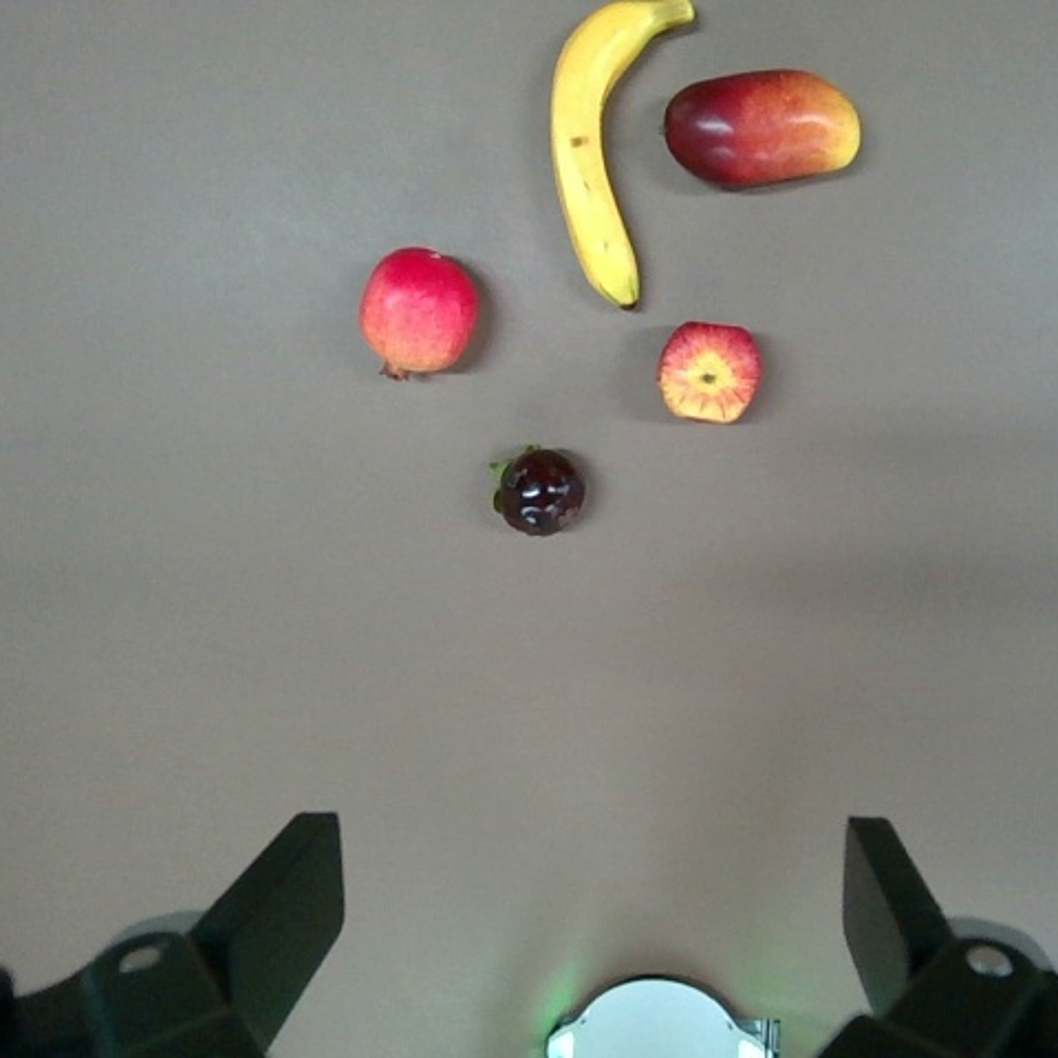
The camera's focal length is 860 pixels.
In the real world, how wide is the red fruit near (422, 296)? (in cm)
7.4 cm
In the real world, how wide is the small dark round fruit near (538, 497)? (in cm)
6.0 cm
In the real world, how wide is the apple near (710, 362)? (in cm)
6.3 cm
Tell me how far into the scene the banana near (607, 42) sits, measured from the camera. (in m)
0.526 m
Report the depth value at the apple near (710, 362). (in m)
0.542 m
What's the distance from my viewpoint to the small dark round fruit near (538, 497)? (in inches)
23.0 in
